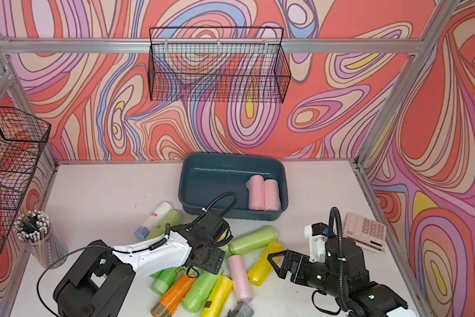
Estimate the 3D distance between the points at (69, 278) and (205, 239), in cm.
31.5
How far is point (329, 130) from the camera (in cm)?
116.4
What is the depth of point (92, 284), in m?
0.53
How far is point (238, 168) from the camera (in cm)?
118.1
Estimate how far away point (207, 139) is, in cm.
119.3
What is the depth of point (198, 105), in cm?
108.7
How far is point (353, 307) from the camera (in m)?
0.58
